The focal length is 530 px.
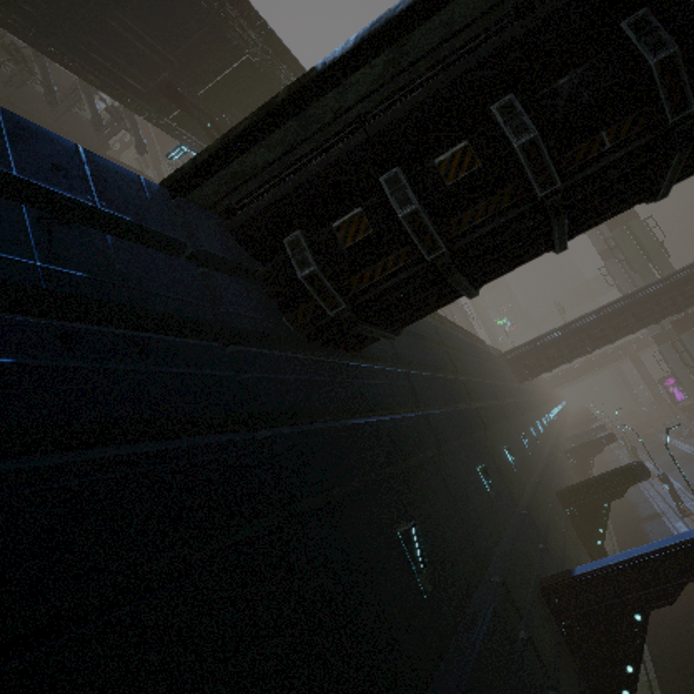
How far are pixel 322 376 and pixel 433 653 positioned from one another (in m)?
3.50

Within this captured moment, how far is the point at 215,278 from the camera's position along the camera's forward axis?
559 centimetres

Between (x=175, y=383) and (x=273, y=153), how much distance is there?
3279 millimetres

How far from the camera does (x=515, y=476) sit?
58.0ft

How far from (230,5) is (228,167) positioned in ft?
46.7

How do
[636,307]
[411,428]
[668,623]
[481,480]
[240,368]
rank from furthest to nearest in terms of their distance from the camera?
[636,307] > [668,623] > [481,480] > [411,428] > [240,368]

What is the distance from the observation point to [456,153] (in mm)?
5660

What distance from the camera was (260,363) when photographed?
561 cm

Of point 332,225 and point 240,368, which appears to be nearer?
point 240,368

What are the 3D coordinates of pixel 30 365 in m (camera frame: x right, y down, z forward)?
(-1.88, 0.10, 3.08)

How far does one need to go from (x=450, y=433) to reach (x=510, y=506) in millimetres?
4350

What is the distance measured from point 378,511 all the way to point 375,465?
1.92 ft

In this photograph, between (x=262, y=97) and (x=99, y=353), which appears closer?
(x=99, y=353)

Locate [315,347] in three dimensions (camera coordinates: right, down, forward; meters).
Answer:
(-0.46, -0.01, 7.33)

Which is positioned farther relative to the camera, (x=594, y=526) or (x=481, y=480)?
(x=594, y=526)

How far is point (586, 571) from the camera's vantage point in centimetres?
1164

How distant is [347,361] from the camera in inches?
325

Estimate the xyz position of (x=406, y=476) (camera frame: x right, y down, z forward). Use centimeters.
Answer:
(92, 203, 863)

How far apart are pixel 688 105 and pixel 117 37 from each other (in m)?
16.3

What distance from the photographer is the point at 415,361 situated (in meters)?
12.0

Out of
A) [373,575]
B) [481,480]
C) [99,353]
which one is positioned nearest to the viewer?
[99,353]

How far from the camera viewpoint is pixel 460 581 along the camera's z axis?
8524 millimetres

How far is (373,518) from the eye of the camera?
269 inches
